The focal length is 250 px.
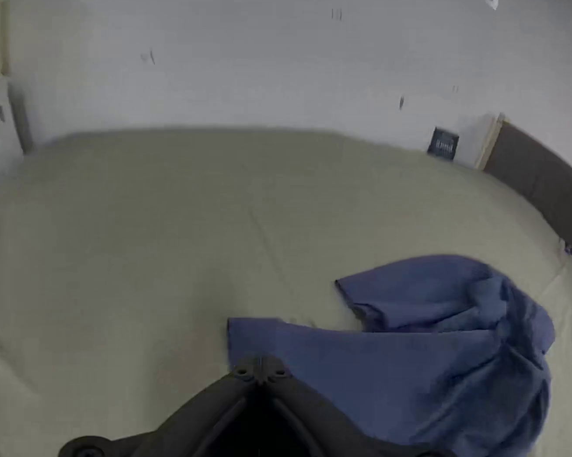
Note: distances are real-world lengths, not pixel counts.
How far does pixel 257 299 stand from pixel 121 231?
222 millimetres

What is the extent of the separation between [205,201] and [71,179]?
1.147 ft

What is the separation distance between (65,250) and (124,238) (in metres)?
0.095

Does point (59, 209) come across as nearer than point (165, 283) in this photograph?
No

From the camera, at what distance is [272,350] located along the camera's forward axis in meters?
0.198

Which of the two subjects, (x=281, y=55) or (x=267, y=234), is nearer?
(x=267, y=234)

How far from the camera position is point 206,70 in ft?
2.386

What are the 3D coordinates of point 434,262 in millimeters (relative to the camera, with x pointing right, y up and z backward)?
(229, -46, -338)

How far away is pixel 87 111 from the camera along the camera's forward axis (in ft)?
2.279

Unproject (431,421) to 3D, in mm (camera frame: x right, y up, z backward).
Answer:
(138, -168, -153)

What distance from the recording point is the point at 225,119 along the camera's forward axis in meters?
0.845

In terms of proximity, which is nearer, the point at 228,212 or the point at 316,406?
the point at 316,406

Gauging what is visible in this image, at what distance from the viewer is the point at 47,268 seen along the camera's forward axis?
22.2 cm

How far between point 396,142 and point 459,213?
0.577 m

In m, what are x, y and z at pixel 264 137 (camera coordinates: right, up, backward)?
(-0.060, 0.270, -0.708)

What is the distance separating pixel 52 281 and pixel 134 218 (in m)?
0.155

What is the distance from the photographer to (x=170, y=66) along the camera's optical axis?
2.268ft

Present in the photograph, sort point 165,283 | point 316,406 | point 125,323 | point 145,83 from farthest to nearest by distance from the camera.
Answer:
point 145,83 → point 165,283 → point 125,323 → point 316,406

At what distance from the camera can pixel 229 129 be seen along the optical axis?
2.493 feet

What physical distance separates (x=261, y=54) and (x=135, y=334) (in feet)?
2.900

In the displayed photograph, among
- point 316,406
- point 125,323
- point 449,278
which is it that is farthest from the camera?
point 449,278

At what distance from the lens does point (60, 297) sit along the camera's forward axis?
199 mm

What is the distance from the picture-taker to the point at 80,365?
15.2 cm
